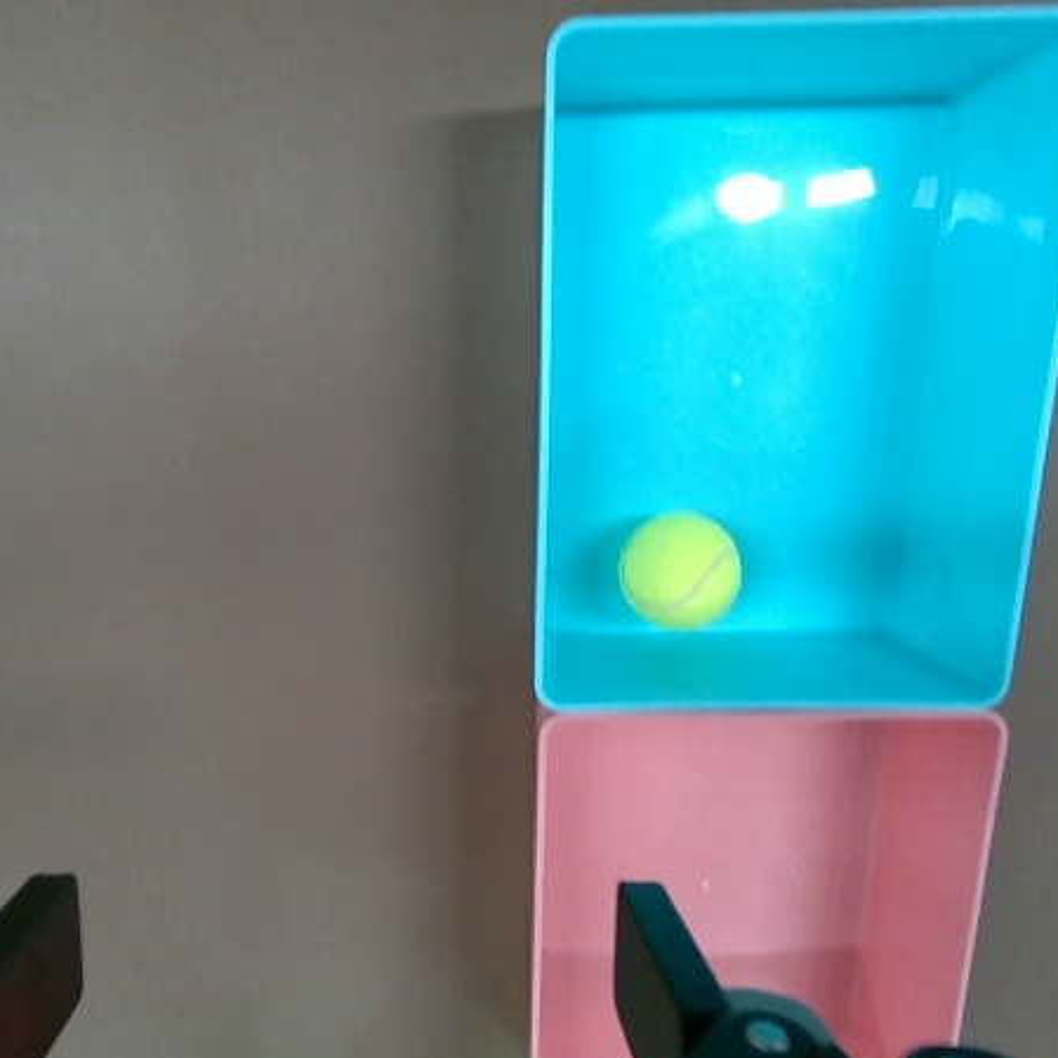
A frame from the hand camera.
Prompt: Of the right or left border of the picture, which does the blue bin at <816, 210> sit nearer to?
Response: right

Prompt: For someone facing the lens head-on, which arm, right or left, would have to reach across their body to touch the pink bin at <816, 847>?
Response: right

